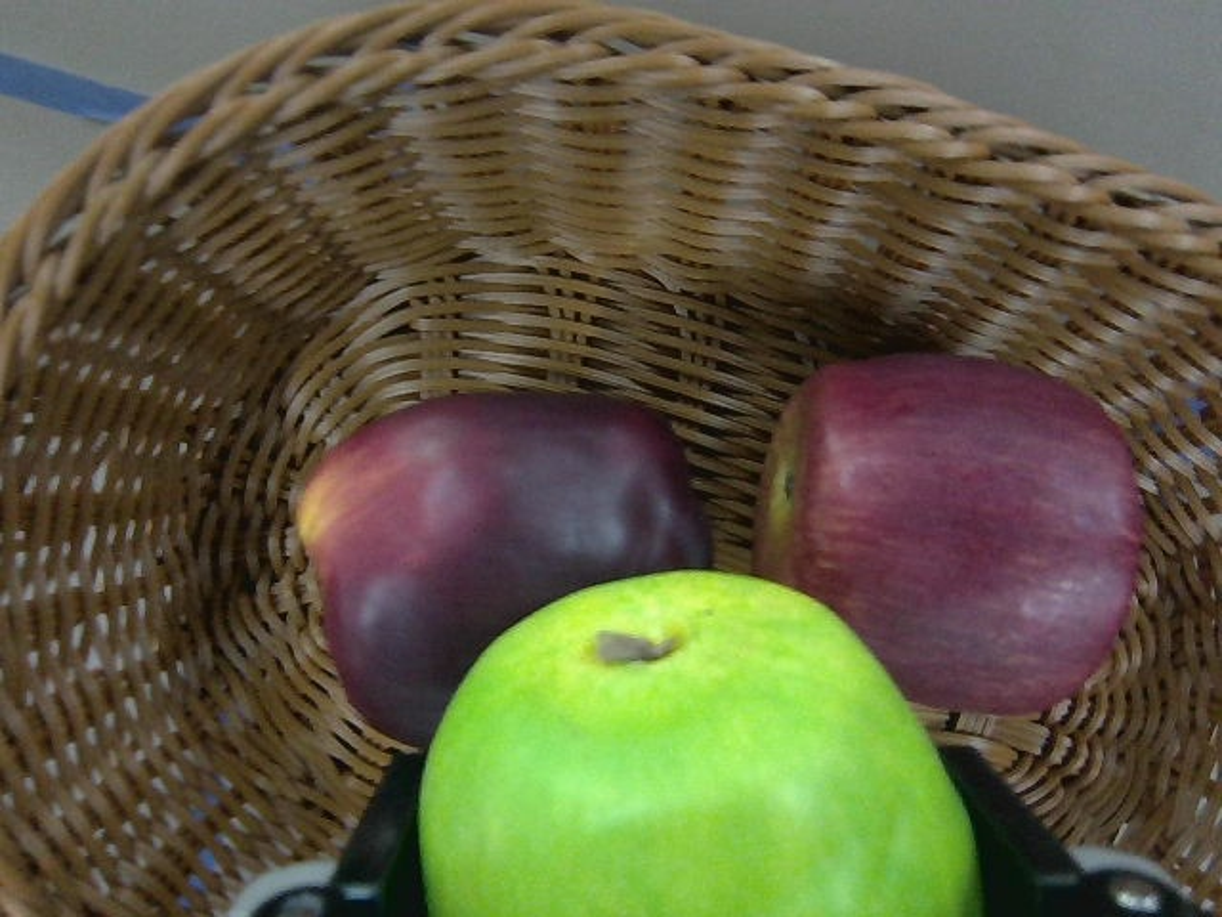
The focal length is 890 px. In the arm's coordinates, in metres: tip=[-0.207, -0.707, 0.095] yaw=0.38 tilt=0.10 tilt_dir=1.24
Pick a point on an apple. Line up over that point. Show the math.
Apple: at (680, 744)
Going straight down, the gripper lands at: (675, 765)
Offset right in the image ≈ -0.005 m
Offset up in the image ≈ 0.022 m
Image right, in the arm's axes = (cos(yaw), sin(yaw)) = (cos(0.38), sin(0.38)) = (0.929, 0.371)
Image up, in the arm's axes = (-sin(yaw), cos(yaw)) = (-0.371, 0.929)
Move = offset right · image right + offset up · image up = -0.005 · (0.929, 0.371) + 0.022 · (-0.371, 0.929) = (-0.013, 0.019) m
Target = tip + move = (-0.207, -0.707) + (-0.013, 0.019) = (-0.220, -0.688) m
Length of the move = √((-0.013)² + 0.019²) = 0.023 m
Lined up before the move (within 0.02 m)? 0.023 ≥ 0.02, so no
